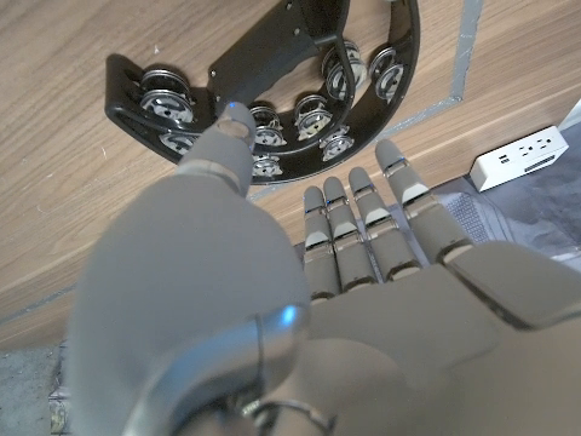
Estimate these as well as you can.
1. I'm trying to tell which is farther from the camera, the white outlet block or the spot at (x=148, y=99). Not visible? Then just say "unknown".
The white outlet block
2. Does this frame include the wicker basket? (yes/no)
No
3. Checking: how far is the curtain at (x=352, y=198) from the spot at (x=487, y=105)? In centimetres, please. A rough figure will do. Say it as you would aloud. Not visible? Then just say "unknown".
unknown
